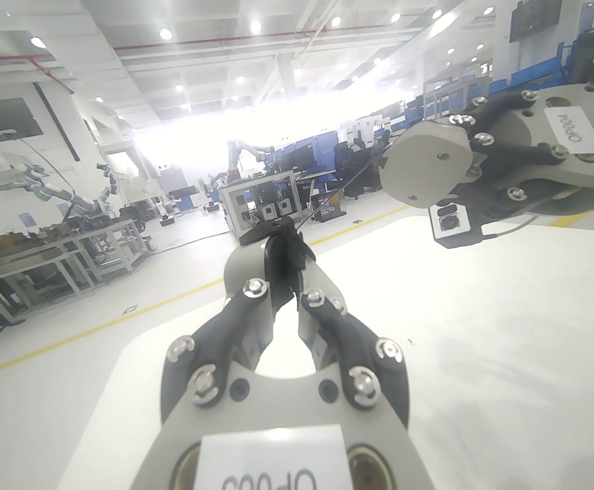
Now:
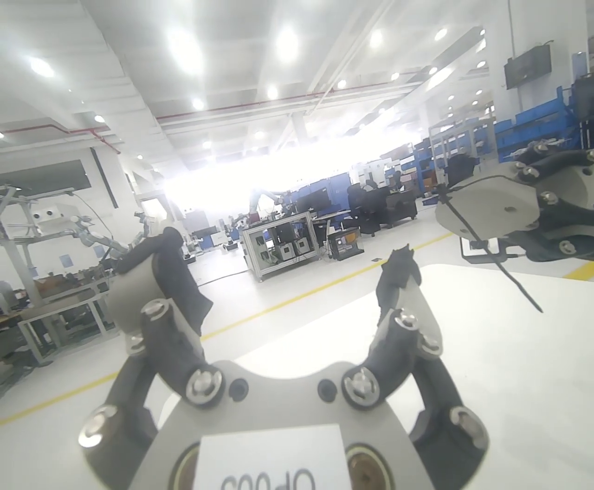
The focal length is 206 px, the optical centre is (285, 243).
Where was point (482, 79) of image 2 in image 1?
[486, 30]
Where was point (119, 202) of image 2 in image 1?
[80, 154]
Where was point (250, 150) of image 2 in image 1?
[230, 99]
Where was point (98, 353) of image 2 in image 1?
[73, 312]
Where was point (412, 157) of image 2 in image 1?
[403, 117]
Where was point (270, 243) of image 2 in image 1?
[252, 204]
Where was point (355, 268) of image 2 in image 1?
[335, 229]
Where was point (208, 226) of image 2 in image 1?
[186, 186]
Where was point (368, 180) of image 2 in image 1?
[356, 139]
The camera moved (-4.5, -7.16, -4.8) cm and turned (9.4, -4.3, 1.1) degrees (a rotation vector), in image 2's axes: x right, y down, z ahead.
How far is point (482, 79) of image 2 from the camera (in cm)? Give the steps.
In image 1: (486, 30)
Lens distortion: small
Corrected for the turn = (486, 30) rotated by (-9.4, 4.3, -1.1) degrees = (482, 75)
Shift in y = 75 - 79 = -4 px, too small to triangulate
Depth ≈ 546.0 cm
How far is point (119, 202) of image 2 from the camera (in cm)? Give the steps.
In image 1: (80, 154)
Lens distortion: small
Corrected for the turn = (80, 154) rotated by (-9.4, 4.3, -1.1) degrees = (117, 199)
Shift in y = 199 - 202 = -3 px, too small to triangulate
Depth ≈ 568.1 cm
